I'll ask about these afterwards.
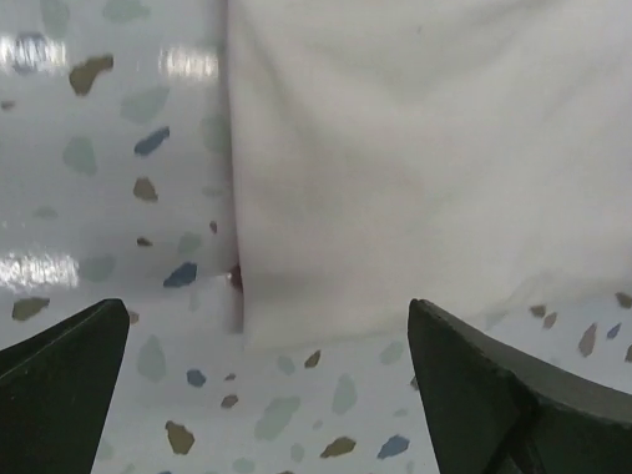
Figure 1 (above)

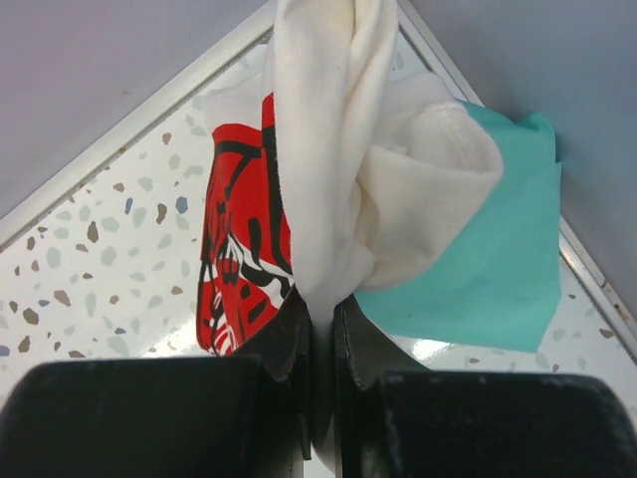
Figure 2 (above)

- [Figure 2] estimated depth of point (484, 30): 30.1 cm.
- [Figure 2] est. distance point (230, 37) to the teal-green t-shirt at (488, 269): 31.2 cm.
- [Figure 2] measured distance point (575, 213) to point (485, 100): 12.6 cm.
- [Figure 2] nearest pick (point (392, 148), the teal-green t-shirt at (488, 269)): Point (392, 148).
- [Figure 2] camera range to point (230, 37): 36.4 cm.
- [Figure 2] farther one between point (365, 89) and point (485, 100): Point (485, 100).
